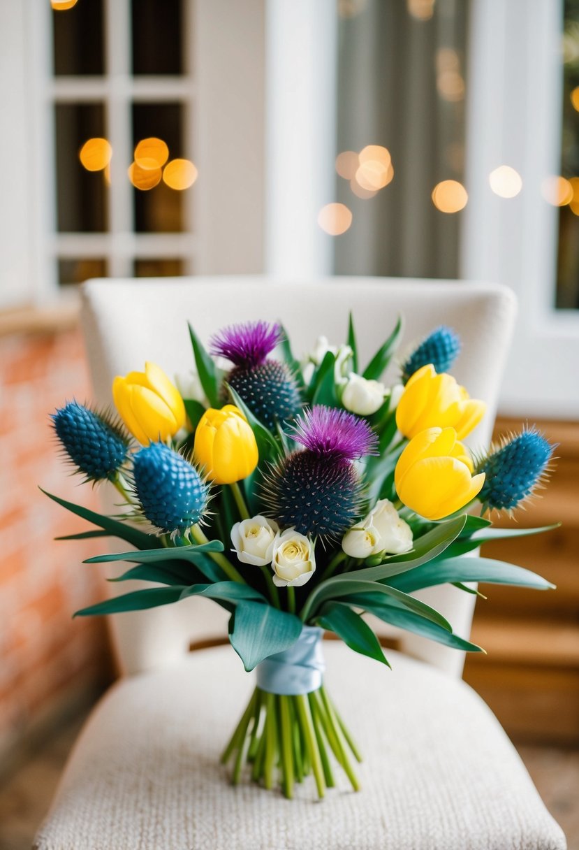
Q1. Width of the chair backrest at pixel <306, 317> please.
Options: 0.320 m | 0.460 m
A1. 0.460 m

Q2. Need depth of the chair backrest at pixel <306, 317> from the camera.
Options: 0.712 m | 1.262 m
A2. 1.262 m

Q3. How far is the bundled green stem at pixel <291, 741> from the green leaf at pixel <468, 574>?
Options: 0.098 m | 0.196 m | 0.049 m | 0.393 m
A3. 0.196 m

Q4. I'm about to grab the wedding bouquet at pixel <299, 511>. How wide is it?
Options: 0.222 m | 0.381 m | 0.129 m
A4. 0.381 m

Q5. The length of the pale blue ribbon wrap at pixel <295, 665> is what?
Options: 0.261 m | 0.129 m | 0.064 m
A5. 0.064 m

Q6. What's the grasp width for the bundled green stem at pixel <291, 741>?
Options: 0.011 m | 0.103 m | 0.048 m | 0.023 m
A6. 0.103 m

